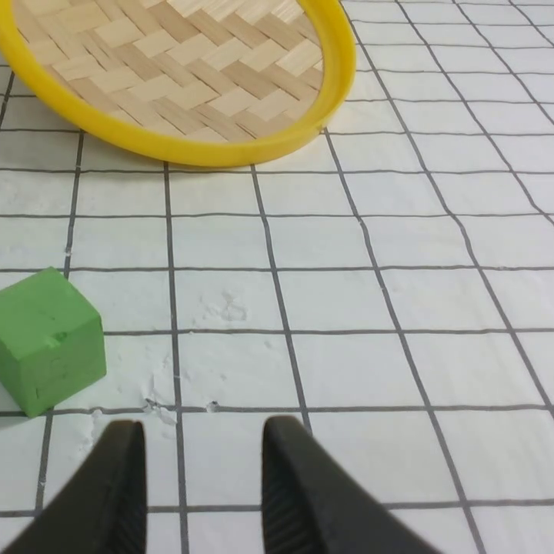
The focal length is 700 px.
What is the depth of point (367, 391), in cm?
27.3
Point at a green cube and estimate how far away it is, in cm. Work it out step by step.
Location: (42, 340)
Opposite edges: (10, 285), (75, 392)
Apparent size = √((75 - 10)² + (392 - 285)²) = 125 px
Physical size ≈ 4.7 cm
Distance from the camera = focal length · physical size / apparent size = 700 · 4.7 / 125 = 26.3 cm
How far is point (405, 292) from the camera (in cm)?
31.6
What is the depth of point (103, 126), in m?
0.371
